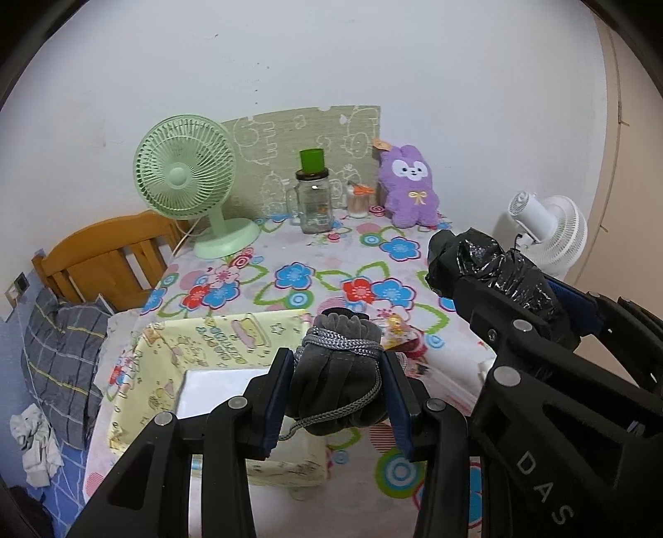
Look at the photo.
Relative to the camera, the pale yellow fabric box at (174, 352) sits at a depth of 10.6 in.
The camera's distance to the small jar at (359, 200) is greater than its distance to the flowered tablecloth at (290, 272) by 5.0 in.
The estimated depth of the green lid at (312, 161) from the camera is 18.8 in.
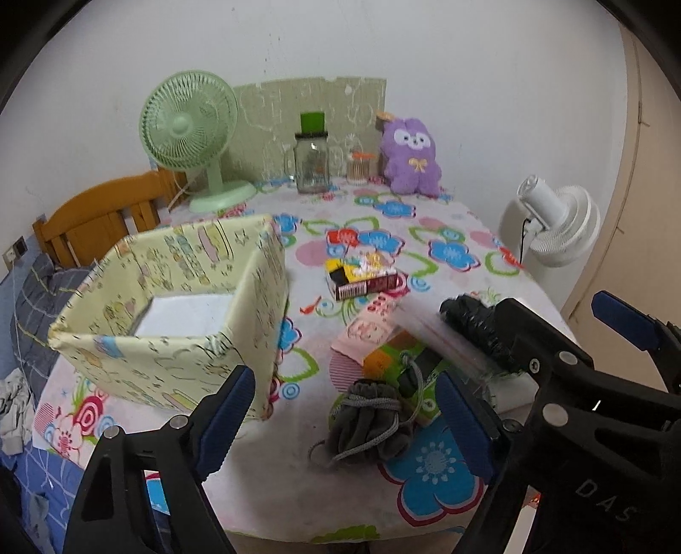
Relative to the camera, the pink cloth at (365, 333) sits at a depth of 9.5 in.
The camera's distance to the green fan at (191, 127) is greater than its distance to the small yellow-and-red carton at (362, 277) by 2.5 in.
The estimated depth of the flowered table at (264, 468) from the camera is 6.1 in.
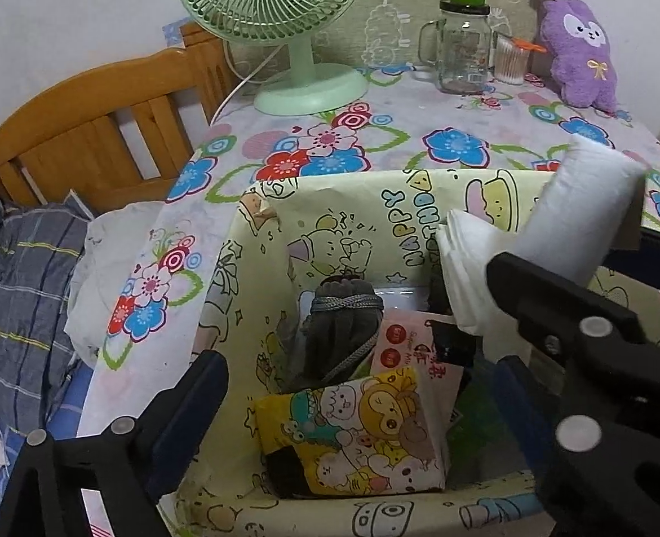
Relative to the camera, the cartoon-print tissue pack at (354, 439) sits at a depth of 4.7 in.
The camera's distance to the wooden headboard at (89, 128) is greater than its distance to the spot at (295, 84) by 5.1 in.
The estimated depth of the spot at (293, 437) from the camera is 5.1 in.
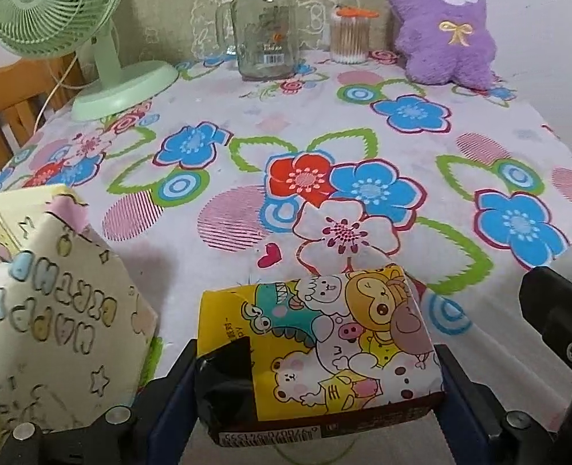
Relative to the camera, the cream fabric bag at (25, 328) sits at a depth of 3.4 in.
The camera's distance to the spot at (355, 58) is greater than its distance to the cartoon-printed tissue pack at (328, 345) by 13.5 in.
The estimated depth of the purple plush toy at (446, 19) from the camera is 13.5 in.
